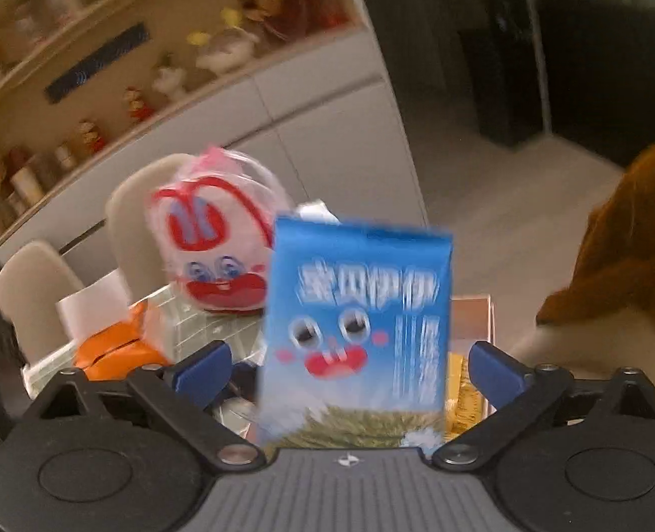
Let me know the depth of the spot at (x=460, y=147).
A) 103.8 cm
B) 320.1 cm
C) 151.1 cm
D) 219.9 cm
D)

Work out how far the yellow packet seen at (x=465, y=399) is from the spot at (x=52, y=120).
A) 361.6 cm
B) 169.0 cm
B)

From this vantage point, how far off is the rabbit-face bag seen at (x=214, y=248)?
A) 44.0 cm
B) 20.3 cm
A)

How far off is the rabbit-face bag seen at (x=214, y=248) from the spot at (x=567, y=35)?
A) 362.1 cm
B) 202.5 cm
B)

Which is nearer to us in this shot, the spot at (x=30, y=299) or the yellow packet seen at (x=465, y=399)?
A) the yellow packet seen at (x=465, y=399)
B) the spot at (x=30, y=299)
A)

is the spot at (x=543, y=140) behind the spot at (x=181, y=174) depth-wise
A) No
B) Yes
B)

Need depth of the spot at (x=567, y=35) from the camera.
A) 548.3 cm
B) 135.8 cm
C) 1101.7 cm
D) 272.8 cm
B)

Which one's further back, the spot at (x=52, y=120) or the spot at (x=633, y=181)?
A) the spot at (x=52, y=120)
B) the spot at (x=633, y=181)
A)

